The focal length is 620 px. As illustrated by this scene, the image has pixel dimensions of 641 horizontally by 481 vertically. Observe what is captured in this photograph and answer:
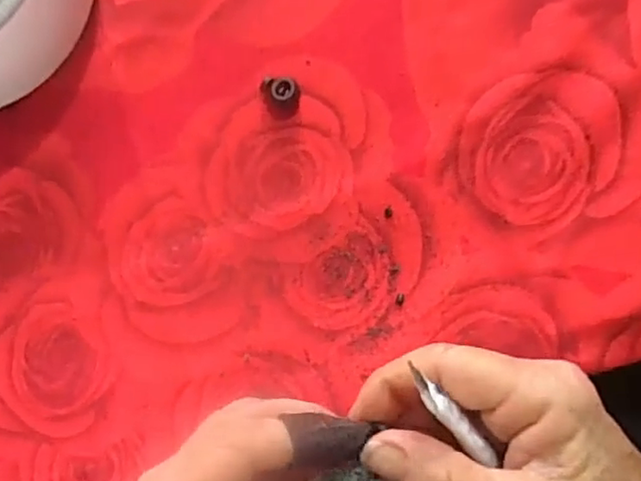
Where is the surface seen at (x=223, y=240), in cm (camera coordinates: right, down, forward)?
(-4.8, 0.0, 30.3)

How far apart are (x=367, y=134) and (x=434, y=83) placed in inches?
1.52

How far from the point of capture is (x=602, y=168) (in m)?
0.29

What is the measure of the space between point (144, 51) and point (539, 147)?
197mm

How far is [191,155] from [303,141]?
0.186ft

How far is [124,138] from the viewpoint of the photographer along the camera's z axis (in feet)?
1.02

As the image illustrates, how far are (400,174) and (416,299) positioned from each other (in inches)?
2.33

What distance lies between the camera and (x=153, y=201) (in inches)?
12.14

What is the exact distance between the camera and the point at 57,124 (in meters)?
0.31

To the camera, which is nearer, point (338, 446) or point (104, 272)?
point (338, 446)

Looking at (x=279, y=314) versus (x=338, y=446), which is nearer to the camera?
(x=338, y=446)

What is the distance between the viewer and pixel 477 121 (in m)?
0.30

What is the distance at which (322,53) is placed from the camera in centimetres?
31.7

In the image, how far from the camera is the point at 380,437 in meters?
0.21

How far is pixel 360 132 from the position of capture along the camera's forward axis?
1.012ft

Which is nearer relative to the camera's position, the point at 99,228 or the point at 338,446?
the point at 338,446

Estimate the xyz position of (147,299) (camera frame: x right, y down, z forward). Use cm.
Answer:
(-8.5, 2.9, 29.6)

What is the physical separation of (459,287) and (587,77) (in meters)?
0.11

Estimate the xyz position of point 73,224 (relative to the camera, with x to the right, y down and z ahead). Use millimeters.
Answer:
(-126, -8, 306)

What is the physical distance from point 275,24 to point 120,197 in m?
0.12

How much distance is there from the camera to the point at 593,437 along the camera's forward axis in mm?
204
